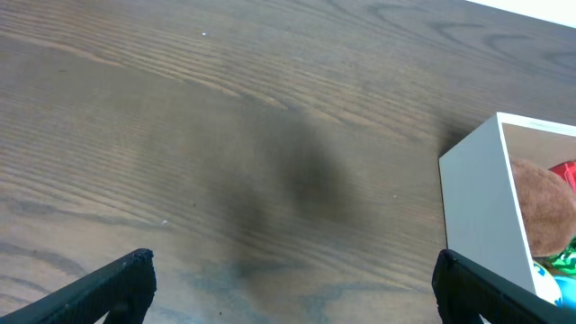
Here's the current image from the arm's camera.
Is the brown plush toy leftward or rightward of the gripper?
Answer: I'm going with right.
